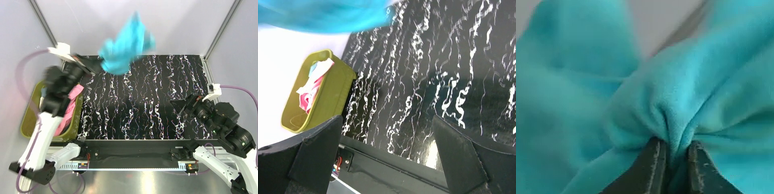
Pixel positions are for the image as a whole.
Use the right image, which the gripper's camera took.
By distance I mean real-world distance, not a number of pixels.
**Question:** Checking: how far is the point at (667,122) from the point at (662,128)?
**Answer:** The vector from the point at (667,122) to the point at (662,128) has a length of 0.3cm.

**Question:** Which of the point at (630,145) and the point at (527,10) is the camera farther from?
**Answer:** Given the point at (630,145) and the point at (527,10), the farther one from the lens is the point at (527,10).

**Question:** i need the depth for the point at (662,128)
**Answer:** The point at (662,128) has a depth from the camera of 12.9cm.

**Question:** How far is the point at (667,122) from me, looking through this camera?
**Answer:** Along the camera's viewing axis, the point at (667,122) is 13.1cm out.

**Question:** Camera-to-point at (705,112) range?
**Answer:** From the viewpoint of this photo, the point at (705,112) is 13.6cm away.

**Question:** Estimate how far from the lens the point at (772,115) is.
**Answer:** From the viewpoint of this photo, the point at (772,115) is 14.8cm away.

**Question:** Distance from the point at (772,115) to the point at (630,145)?
**Answer:** The estimated distance from the point at (772,115) to the point at (630,145) is 5.6cm.

